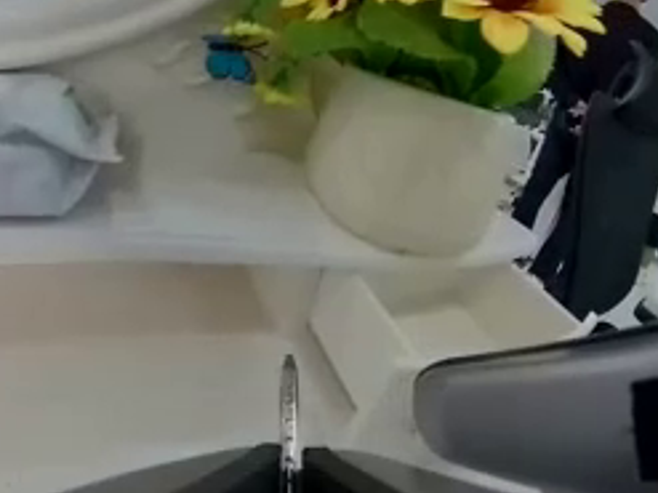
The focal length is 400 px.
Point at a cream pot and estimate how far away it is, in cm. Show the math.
Position in the image: (406, 153)
Endpoints: (381, 248), (426, 95)
Size in the image = √((426 - 381)² + (248 - 95)²) = 159 px
Physical size ≈ 7.7 cm
Distance = focal length · physical size / size in the image = 400 · 7.7 / 159 = 19.4 cm
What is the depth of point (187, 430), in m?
0.19
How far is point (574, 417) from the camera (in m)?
0.07
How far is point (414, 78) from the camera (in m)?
0.18
